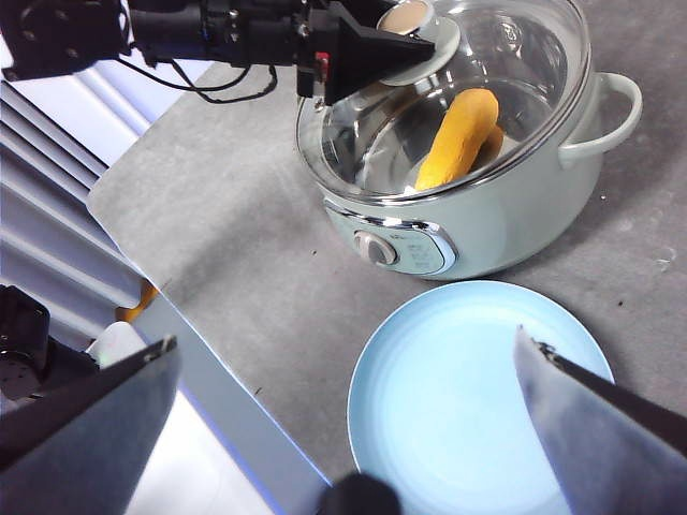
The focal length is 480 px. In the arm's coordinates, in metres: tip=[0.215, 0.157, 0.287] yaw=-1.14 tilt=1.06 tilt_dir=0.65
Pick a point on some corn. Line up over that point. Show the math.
Corn: pixel (462, 138)
Spot straight below the gripper: below the image
Offset right in the image: about 0.034 m
Offset up in the image: about 0.274 m
Image right, in the arm's axes = (cos(yaw), sin(yaw)) = (cos(-1.14), sin(-1.14)) = (0.418, -0.909)
Image up, in the arm's axes = (-sin(yaw), cos(yaw)) = (0.909, 0.418)
Move = offset right * image right + offset up * image up = 0.034 * (0.418, -0.909) + 0.274 * (0.909, 0.418) = (0.263, 0.084) m
New position = tip + move = (0.215, 0.157) + (0.263, 0.084) = (0.478, 0.241) m
Length of the move = sqrt(0.263^2 + 0.084^2) = 0.276 m
Lined up already (within 0.02 m)? 0.276 >= 0.02, so no
